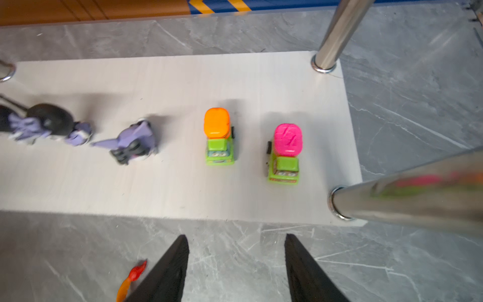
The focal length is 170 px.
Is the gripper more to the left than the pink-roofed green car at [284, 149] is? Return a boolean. True
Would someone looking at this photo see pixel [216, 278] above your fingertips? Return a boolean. False
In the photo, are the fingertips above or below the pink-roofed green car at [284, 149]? Below
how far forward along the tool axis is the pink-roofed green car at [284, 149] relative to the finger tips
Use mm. 73
